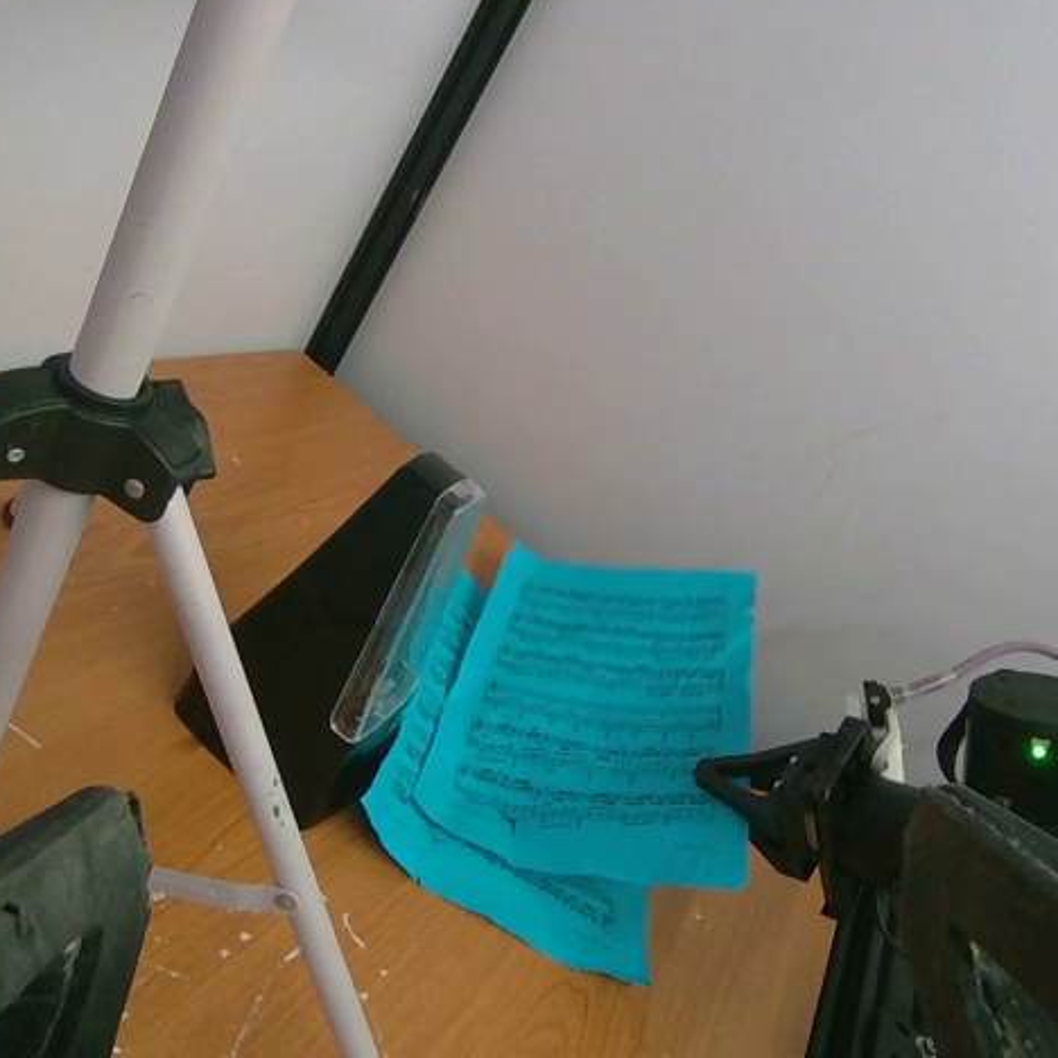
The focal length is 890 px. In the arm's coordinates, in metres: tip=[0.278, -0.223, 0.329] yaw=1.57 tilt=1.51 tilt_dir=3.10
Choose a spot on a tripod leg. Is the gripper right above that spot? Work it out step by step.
Tripod leg: at (245, 720)
Where the gripper would land: below the image
Gap right in the image ≈ -0.019 m
Gap up in the image ≈ 0.146 m
Image right, in the arm's axes = (cos(yaw), sin(yaw)) = (cos(1.57), sin(1.57)) = (0.001, 1.000)
Image up, in the arm's axes = (-sin(yaw), cos(yaw)) = (-1.000, 0.001)
Move = gap right × image right + gap up × image up = -0.019 × (0.001, 1.000) + 0.146 × (-1.000, 0.001) = (-0.146, -0.019) m
New position = tip + move = (0.278, -0.223) + (-0.146, -0.019) = (0.132, -0.242) m
Distance to move = √((-0.146)² + (-0.019)²) = 0.147 m
Lined up (within 0.02 m)? 0.147 ≥ 0.02, so no
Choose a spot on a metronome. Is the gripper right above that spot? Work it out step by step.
Metronome: at (324, 629)
Where the gripper would land: below the image
Gap right in the image ≈ 0.007 m
Gap up in the image ≈ 0.290 m
Image right, in the arm's axes = (cos(yaw), sin(yaw)) = (cos(1.57), sin(1.57)) = (0.001, 1.000)
Image up, in the arm's axes = (-sin(yaw), cos(yaw)) = (-1.000, 0.001)
Move = gap right × image right + gap up × image up = 0.007 × (0.001, 1.000) + 0.290 × (-1.000, 0.001) = (-0.290, 0.007) m
New position = tip + move = (0.278, -0.223) + (-0.290, 0.007) = (-0.012, -0.216) m
Distance to move = √((-0.290)² + 0.007²) = 0.290 m
Lined up (within 0.02 m)? 0.290 ≥ 0.02, so no
